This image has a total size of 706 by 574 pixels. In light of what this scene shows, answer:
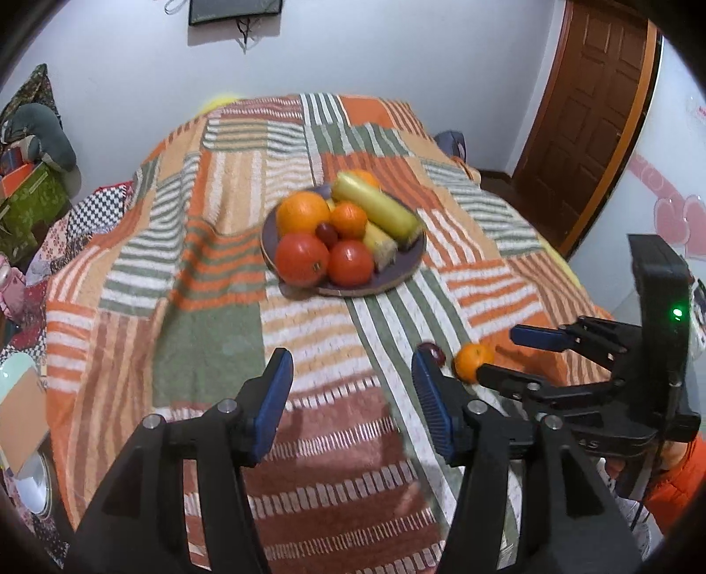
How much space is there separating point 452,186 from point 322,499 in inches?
18.88

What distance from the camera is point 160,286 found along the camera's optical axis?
0.804ft

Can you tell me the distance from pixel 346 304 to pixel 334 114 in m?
0.49

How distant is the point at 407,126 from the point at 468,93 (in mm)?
1242

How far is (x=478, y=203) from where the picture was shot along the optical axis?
413 mm

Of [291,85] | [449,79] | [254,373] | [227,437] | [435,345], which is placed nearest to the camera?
[227,437]

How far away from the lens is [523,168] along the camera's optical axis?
68.54 inches

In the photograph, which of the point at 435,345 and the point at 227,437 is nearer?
the point at 227,437

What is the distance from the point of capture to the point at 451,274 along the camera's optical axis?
0.29m

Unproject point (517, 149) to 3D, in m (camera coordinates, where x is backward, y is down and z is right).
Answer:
(-1.733, -1.118, 1.351)

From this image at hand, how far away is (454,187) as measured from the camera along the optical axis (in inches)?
17.38

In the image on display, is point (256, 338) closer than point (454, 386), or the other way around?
point (454, 386)

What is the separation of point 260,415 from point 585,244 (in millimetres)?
1478

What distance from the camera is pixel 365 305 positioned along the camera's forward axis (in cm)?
25.8

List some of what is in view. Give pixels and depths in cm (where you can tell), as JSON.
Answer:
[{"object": "loose mandarin", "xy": [472, 360], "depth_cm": 19.5}, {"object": "brown door", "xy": [587, 115]}, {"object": "dark red grape", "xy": [435, 350]}, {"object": "dark round plate", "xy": [399, 269], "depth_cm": 28.1}, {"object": "cloth-covered table", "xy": [220, 247], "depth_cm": 29.9}]

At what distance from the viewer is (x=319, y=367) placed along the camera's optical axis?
0.691ft

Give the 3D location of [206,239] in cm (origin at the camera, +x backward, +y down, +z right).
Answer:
(-28.0, -5.2, -17.2)

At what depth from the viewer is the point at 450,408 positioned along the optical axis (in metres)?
0.08
